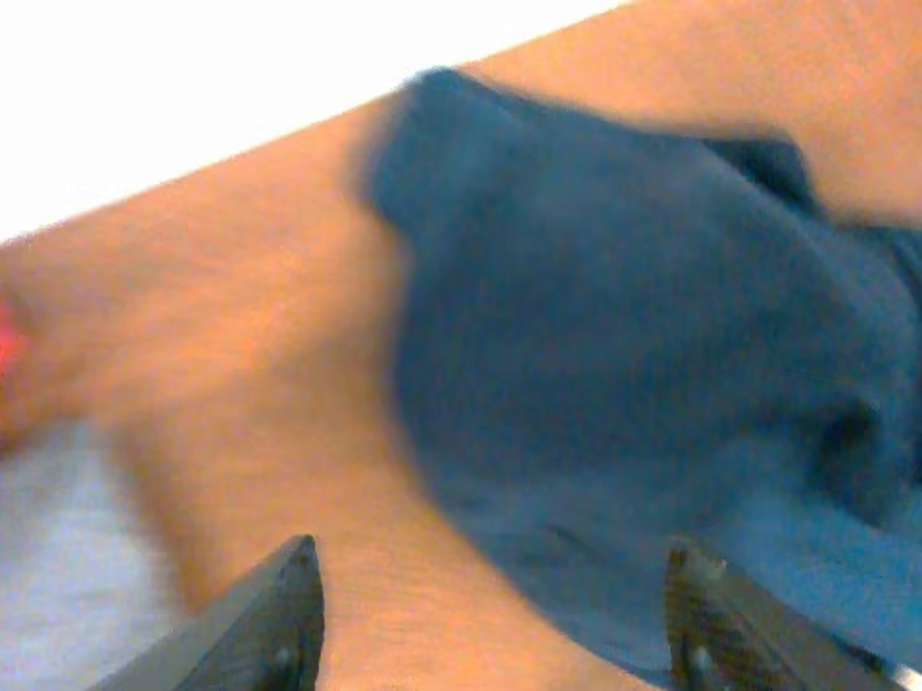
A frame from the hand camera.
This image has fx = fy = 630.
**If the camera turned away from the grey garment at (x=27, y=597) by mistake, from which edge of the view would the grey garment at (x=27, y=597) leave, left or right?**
left

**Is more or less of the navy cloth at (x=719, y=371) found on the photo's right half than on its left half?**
more

